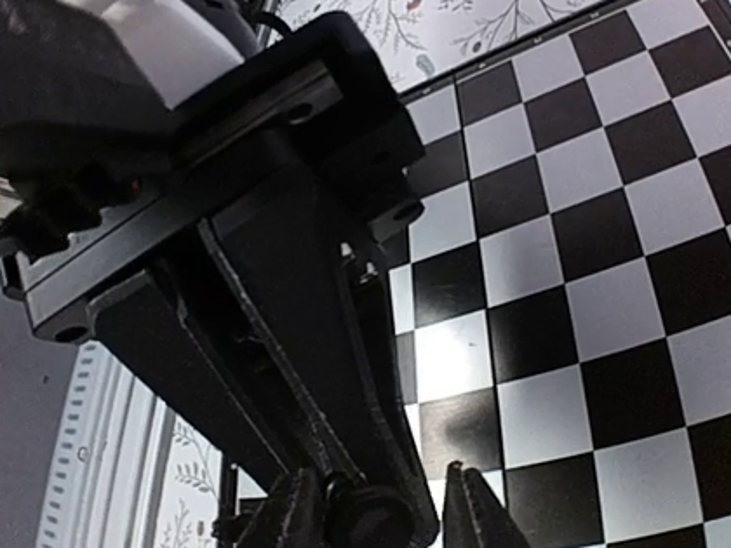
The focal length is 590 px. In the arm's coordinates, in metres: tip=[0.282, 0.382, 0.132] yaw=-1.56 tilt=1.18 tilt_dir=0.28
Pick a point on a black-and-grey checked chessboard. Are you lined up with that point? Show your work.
Black-and-grey checked chessboard: at (648, 326)
Spot straight below the gripper: (405, 499)
Error right in the image ≈ 0.042 m
Error up in the image ≈ 0.059 m
Image right, in the arm's axes = (cos(yaw), sin(yaw)) = (cos(-1.56), sin(-1.56)) = (0.011, -1.000)
Image up, in the arm's axes = (-sin(yaw), cos(yaw)) = (1.000, 0.011)
Move = error right * image right + error up * image up = 0.042 * (0.011, -1.000) + 0.059 * (1.000, 0.011) = (0.059, -0.041) m
Goal = tip + move = (0.282, 0.382) + (0.059, -0.041) = (0.341, 0.341) m
Distance to move = sqrt(0.059^2 + (-0.041)^2) = 0.072 m
Lined up (within 0.02 m)? 0.072 >= 0.02, so no
